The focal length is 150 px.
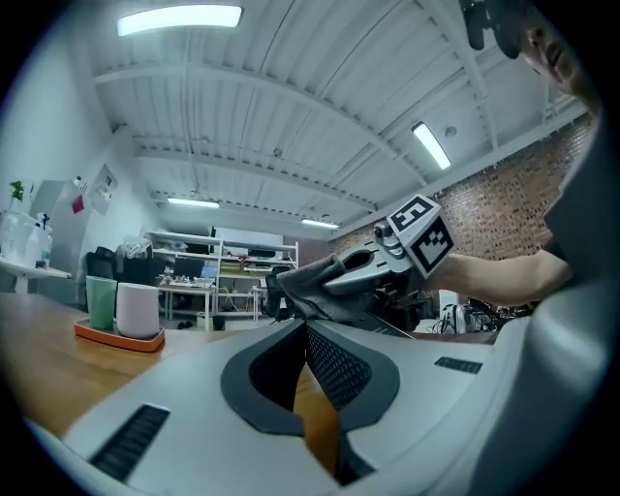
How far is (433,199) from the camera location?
2.56 metres

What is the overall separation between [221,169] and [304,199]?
6.648ft

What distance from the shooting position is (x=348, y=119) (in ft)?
4.75

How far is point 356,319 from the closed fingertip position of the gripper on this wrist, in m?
0.11

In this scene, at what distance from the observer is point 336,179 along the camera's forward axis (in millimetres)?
2901

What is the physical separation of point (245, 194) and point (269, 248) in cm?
148.7

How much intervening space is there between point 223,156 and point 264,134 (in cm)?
85.9

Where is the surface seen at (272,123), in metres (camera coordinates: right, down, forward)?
(-0.489, -1.682, 1.611)

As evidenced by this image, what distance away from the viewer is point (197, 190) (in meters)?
2.71

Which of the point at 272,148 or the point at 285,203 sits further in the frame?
the point at 285,203

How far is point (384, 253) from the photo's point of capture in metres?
0.18

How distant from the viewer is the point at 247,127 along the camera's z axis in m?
1.61

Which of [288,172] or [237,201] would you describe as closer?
[288,172]

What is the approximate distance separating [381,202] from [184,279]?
16.639ft

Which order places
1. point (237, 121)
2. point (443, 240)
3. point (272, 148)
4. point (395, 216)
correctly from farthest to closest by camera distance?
point (272, 148) > point (237, 121) > point (395, 216) > point (443, 240)

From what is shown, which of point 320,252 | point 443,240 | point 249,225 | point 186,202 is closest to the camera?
point 443,240

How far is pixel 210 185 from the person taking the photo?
269.0 cm

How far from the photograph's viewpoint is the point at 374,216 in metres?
3.95

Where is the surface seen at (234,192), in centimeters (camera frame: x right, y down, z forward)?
(-169.7, -125.7, 304.4)

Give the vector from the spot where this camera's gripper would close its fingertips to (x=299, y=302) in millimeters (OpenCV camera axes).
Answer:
(-21, 29, 96)

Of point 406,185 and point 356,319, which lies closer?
point 356,319

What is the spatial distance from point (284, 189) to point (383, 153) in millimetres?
2141

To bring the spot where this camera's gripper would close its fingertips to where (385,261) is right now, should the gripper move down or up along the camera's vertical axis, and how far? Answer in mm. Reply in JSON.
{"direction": "up", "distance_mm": 35}

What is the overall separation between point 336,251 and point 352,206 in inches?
66.83

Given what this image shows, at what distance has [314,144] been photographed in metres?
2.03

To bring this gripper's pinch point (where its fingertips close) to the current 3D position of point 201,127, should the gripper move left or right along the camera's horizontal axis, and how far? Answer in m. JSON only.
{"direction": "left", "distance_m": 1.526}

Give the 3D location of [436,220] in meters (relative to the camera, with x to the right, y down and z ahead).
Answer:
(0.137, -0.028, 0.127)
